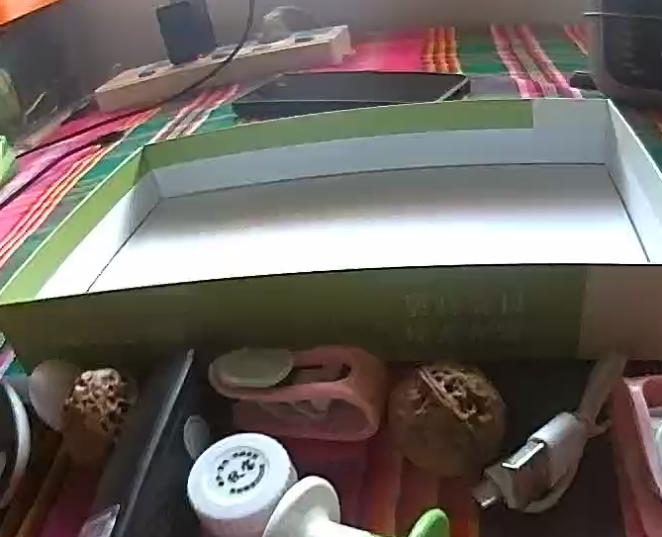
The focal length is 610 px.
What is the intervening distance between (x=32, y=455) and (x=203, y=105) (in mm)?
376

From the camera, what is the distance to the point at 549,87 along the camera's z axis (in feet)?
1.278

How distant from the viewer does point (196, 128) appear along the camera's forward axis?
44.8 centimetres

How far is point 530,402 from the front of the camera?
0.163 m

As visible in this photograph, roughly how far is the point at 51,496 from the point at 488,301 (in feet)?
0.478

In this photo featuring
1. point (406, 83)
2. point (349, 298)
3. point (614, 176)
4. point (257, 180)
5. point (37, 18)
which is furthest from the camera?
point (37, 18)

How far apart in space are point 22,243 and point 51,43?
0.439 m

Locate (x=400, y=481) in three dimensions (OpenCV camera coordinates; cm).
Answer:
(1.8, 5.5, 15.0)

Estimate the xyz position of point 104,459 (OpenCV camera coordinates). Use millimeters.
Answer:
(-66, 52, 161)

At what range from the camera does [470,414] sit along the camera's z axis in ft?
0.453

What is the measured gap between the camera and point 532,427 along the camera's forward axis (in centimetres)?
15.5

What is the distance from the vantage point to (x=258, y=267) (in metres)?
0.249

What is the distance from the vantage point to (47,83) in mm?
664

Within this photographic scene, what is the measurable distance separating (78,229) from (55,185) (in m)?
0.190

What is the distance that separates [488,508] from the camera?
0.447ft

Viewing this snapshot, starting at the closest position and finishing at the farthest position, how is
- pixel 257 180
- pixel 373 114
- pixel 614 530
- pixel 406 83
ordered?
pixel 614 530 < pixel 373 114 < pixel 257 180 < pixel 406 83

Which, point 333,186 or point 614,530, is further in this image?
point 333,186

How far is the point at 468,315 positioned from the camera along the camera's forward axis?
16.8 cm

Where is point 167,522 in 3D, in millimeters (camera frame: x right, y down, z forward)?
(-41, 60, 135)

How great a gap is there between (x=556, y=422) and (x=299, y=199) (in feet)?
0.616

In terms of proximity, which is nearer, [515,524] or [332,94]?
[515,524]

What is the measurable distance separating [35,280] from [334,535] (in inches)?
6.90

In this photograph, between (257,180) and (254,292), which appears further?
(257,180)
